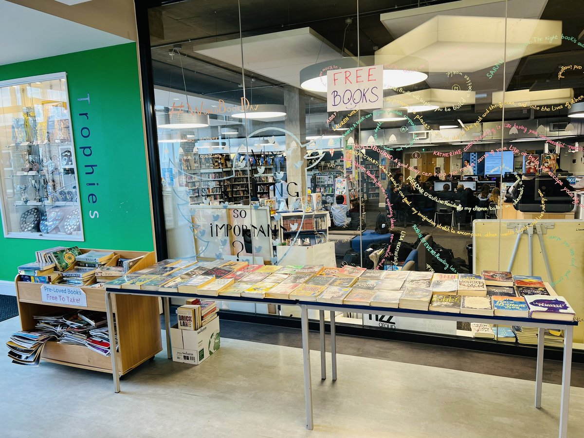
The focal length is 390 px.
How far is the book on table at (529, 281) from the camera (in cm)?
265.4
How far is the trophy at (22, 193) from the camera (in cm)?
531.2
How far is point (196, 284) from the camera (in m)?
2.871
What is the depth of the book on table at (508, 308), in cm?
223.0
